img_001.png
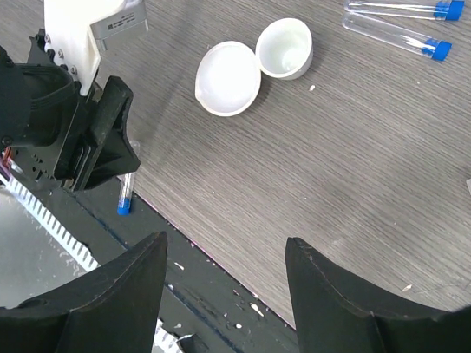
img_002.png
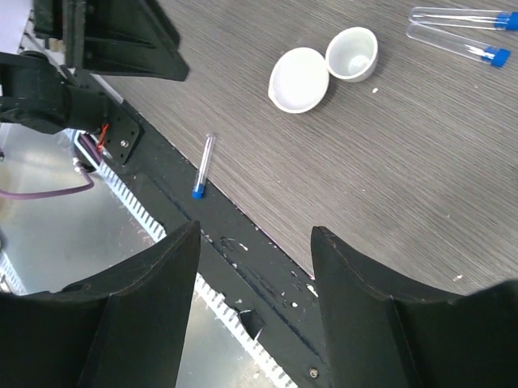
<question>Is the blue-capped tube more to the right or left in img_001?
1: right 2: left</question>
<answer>1</answer>
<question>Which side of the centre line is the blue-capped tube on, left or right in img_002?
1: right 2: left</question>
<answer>1</answer>
